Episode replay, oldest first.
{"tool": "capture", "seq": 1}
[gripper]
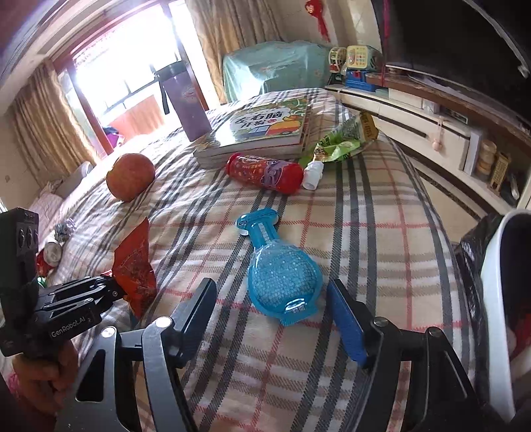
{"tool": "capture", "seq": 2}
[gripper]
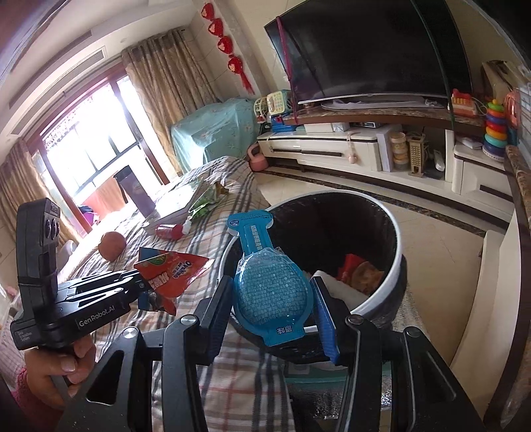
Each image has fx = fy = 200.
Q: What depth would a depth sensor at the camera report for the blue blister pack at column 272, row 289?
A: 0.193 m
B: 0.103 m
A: B
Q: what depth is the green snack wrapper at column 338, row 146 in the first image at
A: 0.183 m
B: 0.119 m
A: A
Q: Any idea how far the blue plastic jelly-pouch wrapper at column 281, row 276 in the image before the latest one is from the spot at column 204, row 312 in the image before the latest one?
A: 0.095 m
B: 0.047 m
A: B
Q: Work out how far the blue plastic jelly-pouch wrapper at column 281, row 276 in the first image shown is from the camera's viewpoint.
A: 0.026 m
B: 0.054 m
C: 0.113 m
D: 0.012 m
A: C
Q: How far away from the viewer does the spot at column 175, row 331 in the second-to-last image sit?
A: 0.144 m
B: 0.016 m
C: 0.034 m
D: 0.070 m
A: D
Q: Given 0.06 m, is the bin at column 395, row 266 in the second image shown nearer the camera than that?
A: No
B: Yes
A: A
